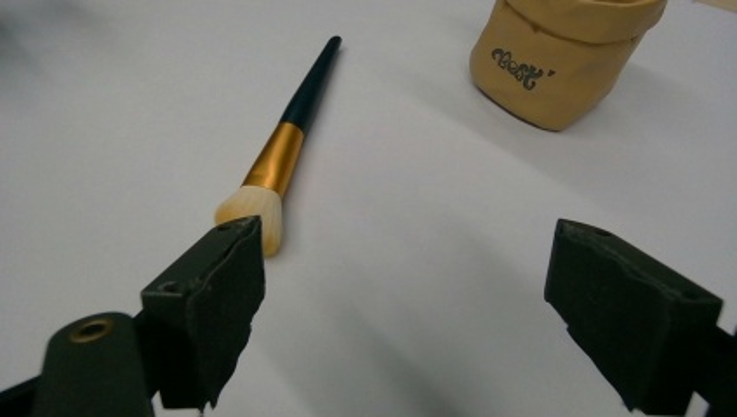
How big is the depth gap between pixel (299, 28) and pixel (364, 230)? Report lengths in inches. About 4.1 inches.
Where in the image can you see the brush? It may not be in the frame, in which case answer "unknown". (277, 160)
